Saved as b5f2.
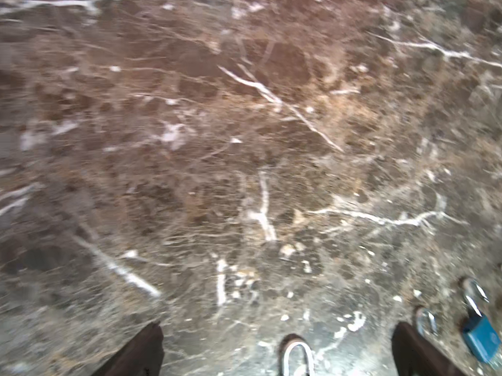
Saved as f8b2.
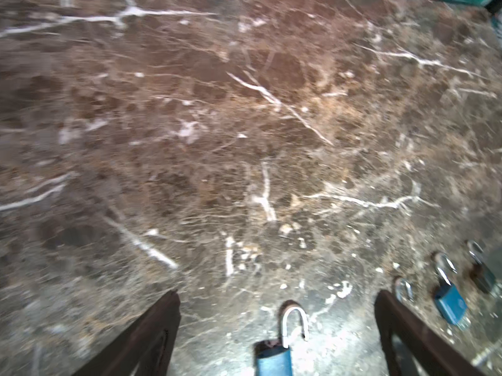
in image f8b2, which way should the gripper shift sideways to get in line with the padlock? right
